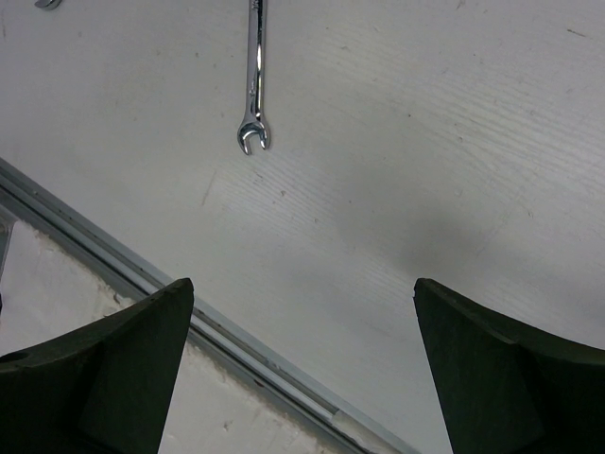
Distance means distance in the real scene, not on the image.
(1) Work out how far the spot at pixel (228, 114) is from the spot at pixel (199, 334).
Solution: 180 mm
(2) How far does the spot at pixel (529, 181) lie from the point of view of this shot?
Solution: 212 mm
(3) Estimate how far from the lens the spot at pixel (542, 353) is.
Solution: 72 mm
